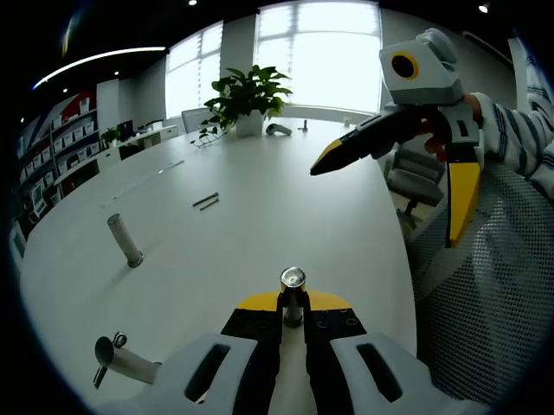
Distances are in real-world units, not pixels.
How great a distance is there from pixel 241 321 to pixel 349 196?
279mm

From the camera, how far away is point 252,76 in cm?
68.1

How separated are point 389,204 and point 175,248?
336 mm

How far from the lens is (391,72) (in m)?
0.112

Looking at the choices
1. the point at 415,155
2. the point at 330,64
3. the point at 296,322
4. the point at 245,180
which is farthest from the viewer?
the point at 330,64

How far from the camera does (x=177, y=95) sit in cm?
267.8

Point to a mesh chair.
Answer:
(485, 285)

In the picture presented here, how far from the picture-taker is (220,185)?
33.8 centimetres

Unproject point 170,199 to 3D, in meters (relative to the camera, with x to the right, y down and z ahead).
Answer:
(-0.223, -0.023, 0.292)

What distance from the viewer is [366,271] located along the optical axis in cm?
17.3

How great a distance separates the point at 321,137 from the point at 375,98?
5.583 ft

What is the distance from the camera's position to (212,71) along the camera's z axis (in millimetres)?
2246

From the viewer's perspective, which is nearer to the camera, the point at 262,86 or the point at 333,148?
the point at 333,148

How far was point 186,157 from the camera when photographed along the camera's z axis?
0.525m

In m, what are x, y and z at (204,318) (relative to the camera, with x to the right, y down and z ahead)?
(-0.072, 0.091, 0.125)

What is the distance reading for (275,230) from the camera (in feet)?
0.753

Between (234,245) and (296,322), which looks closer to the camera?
(296,322)

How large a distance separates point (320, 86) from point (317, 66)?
0.999 feet

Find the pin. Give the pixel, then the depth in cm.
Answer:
(293, 292), 9.3 cm
